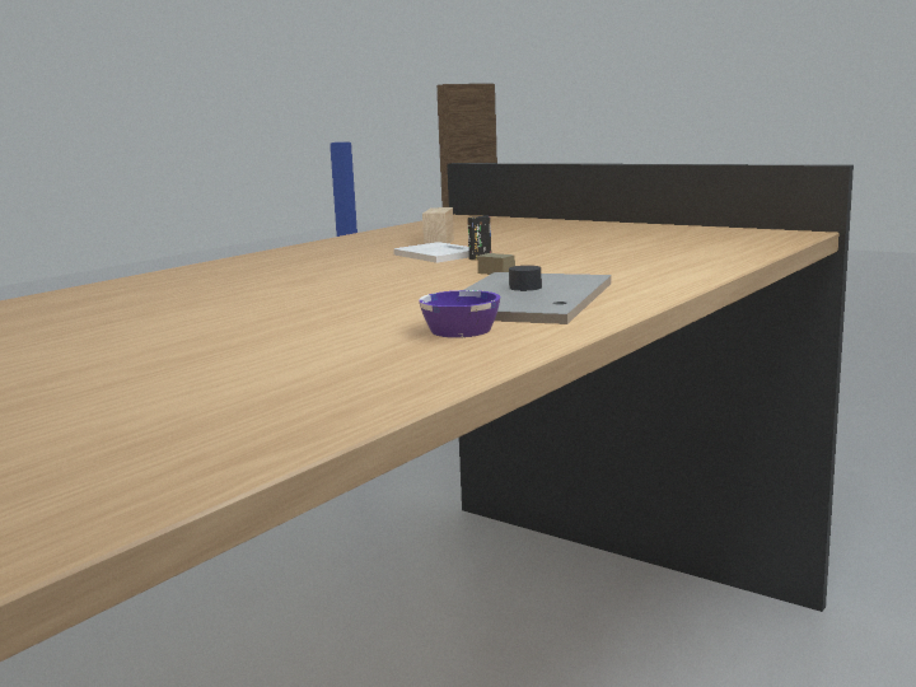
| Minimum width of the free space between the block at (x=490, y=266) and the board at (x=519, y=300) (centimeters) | 3 |
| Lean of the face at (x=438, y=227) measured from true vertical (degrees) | 0 |
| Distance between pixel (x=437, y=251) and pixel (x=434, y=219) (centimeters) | 11 |
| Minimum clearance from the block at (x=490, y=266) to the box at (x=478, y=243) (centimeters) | 9 |
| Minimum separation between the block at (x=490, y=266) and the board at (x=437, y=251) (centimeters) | 11 |
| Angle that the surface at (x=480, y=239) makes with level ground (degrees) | 90 |
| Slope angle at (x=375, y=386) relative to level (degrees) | 0 |
